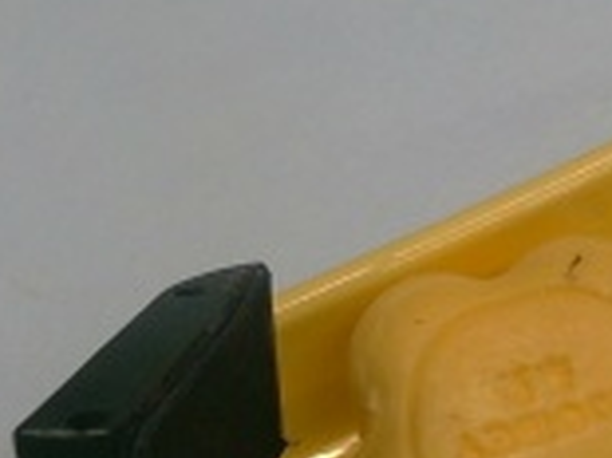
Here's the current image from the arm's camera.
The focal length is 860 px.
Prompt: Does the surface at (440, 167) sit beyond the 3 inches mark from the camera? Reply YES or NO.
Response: YES

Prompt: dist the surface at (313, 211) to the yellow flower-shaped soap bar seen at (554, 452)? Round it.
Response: approx. 4 inches

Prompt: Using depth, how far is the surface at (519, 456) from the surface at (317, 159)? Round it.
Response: approx. 4 inches

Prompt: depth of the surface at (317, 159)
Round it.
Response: approx. 8 inches

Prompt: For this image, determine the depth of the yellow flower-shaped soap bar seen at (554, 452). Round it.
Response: approx. 4 inches

